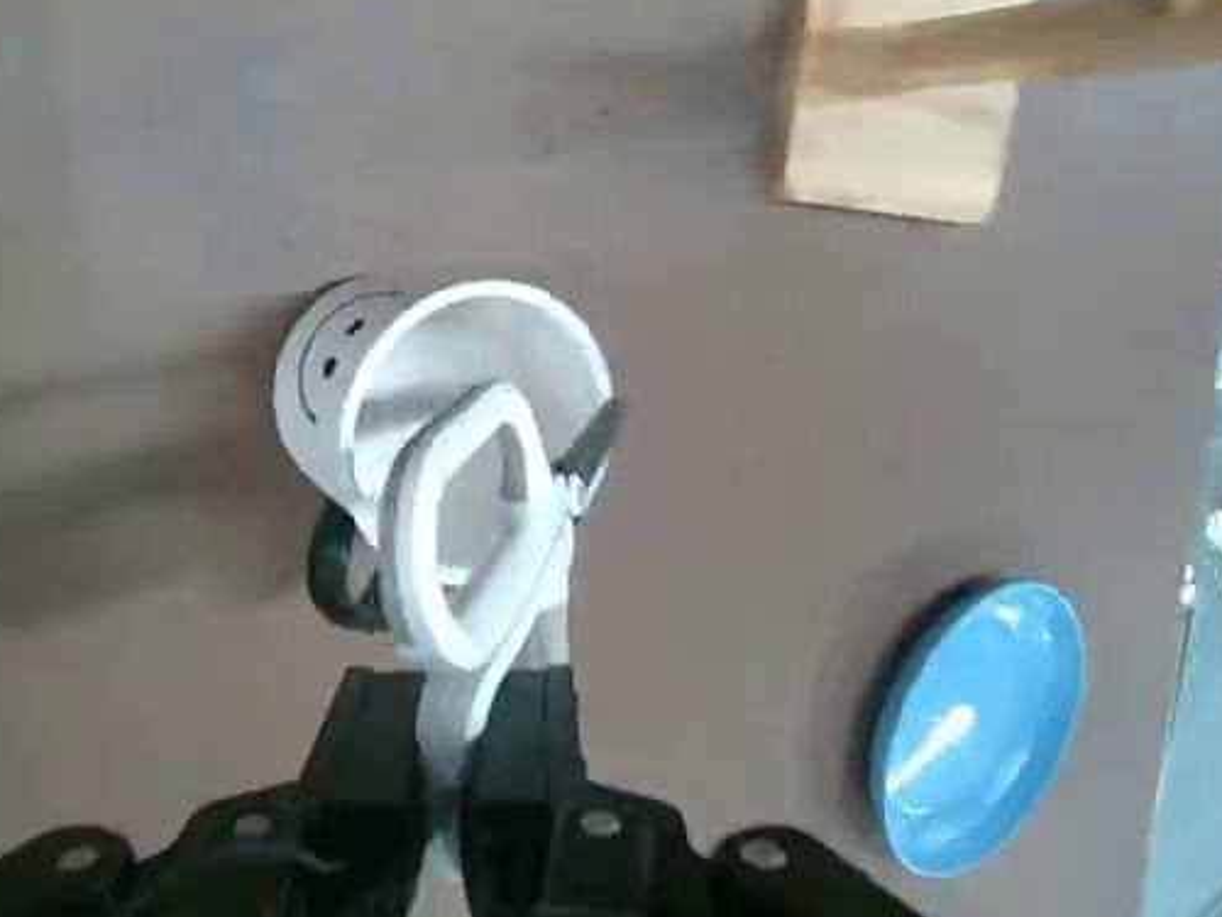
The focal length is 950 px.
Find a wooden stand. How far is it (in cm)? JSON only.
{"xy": [920, 23], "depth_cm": 44.3}
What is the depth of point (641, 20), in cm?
39.2
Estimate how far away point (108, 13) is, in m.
0.296
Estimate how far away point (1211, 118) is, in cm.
61.9
